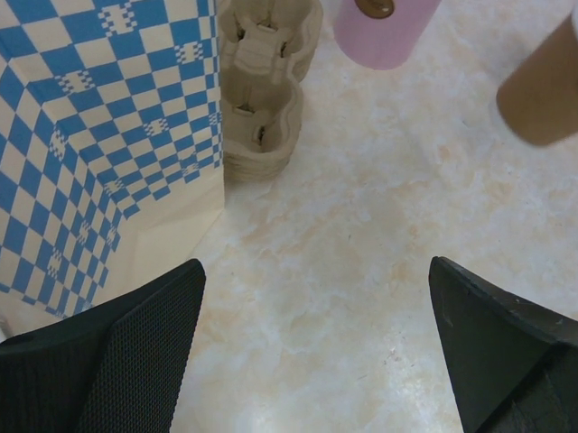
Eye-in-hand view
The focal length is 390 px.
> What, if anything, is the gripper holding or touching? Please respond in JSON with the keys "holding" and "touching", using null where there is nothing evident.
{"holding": null, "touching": null}
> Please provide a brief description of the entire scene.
Two dark gripper fingers extend over a pale, mottled cream and beige surface. A blue and white checkered item stands at the upper left, beside a brown moulded holder with rounded compartments. A pinkish-purple object and a brown object are partly visible towards the upper right.
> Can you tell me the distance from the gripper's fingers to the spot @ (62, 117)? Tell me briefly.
roughly 128 mm
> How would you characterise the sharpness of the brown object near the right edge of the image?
Noticeably blurred.
